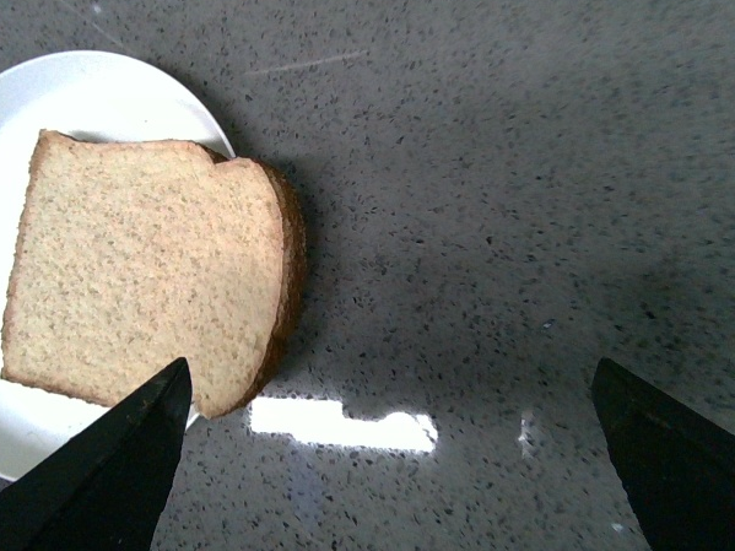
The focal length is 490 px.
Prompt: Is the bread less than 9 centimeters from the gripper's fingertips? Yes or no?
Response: no

